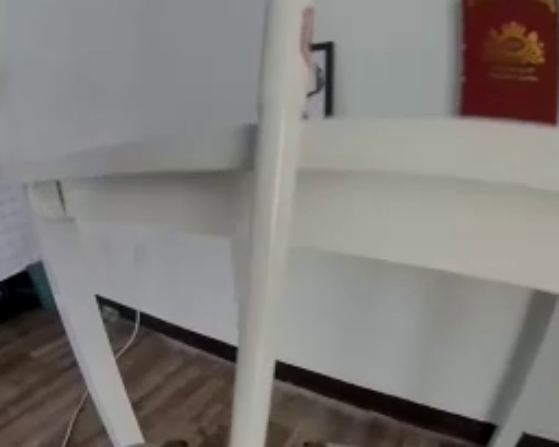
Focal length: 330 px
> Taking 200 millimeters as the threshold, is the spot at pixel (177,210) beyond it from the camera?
Yes
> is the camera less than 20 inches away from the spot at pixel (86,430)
No
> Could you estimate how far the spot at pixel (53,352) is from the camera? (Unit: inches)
Around 42.8 inches
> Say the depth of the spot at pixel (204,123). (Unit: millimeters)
Around 886 millimeters
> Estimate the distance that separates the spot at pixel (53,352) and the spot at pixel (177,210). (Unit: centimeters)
Around 128.9 centimeters
